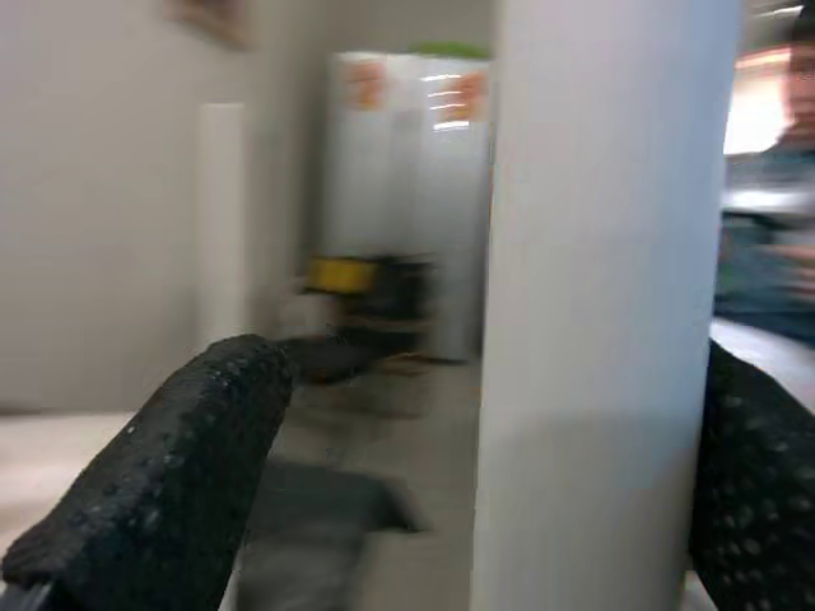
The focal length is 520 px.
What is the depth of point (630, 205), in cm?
6.4
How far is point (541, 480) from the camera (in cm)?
7.1
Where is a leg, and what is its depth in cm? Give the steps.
Pixel: (599, 307)
Edges: (486, 300), (710, 310)
Size in the image = sqrt((710 - 486)**2 + (310 - 300)**2) = 224 px
True size ~ 3.0 cm
Distance from the camera = focal length * true size / size in the image = 520 * 3.0 / 224 = 7.0 cm
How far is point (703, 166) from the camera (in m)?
0.064
